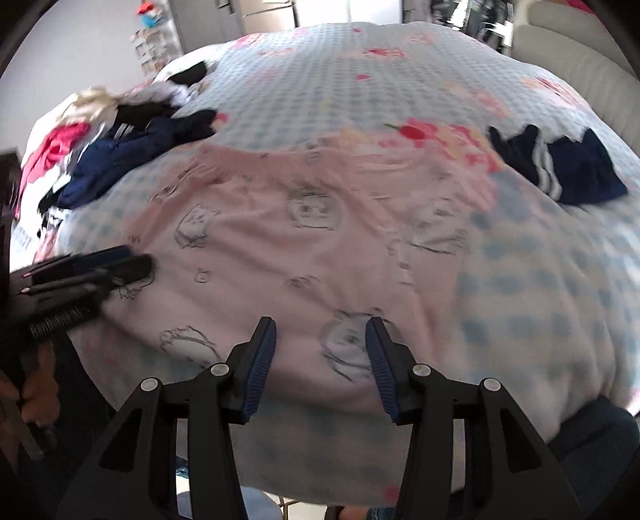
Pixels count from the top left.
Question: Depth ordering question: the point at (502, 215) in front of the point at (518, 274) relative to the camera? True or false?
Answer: False.

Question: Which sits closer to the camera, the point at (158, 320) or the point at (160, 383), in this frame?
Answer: The point at (160, 383) is nearer.

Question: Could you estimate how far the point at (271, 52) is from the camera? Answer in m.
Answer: Roughly 0.604 m.

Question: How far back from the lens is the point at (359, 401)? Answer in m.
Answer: About 0.103 m.

